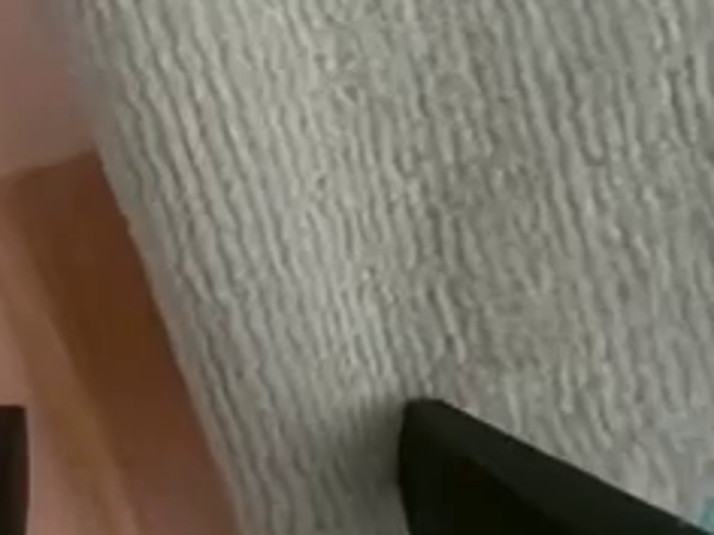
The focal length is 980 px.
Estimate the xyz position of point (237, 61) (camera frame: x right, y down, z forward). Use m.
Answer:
(-0.013, -0.022, 0.104)

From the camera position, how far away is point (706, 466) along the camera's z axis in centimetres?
11.9

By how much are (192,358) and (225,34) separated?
0.118 ft

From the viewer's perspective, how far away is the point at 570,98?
0.110m

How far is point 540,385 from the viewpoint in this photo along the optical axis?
0.116 meters

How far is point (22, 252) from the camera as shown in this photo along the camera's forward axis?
0.365 ft

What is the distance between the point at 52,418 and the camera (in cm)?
11.5

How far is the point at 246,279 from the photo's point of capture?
0.354ft

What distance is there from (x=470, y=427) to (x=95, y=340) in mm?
44

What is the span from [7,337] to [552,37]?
0.227ft

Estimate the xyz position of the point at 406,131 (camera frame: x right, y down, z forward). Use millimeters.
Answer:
(5, -15, 109)

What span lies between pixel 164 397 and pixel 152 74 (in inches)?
1.52

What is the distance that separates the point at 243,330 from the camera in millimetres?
109

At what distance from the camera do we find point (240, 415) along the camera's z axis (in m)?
0.112

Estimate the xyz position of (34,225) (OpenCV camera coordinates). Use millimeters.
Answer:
(-38, -5, 111)

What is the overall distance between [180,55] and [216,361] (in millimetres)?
34

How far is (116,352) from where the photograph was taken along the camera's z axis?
0.114 meters

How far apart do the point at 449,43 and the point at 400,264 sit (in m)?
0.024
